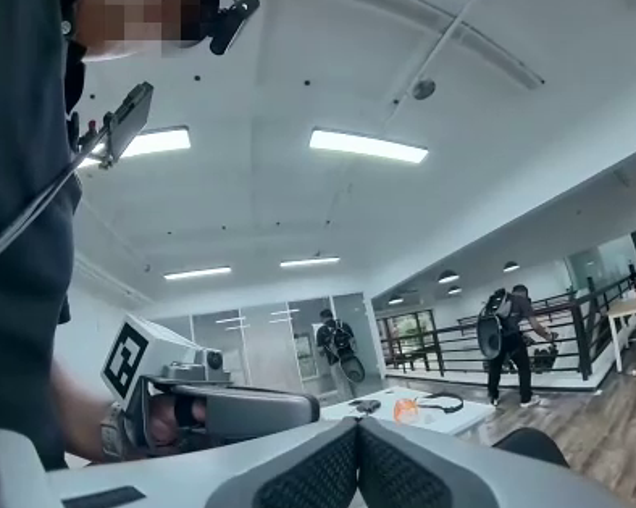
Query: Depth estimate for the point at <372, 194>, please. In metres, please.
Result: ~4.35m
Query: How far back from the lens is the point at <220, 158> in metres?
Result: ~3.23m
Query: Camera distance of the point at <288, 152> in metres?
Result: ~3.32m
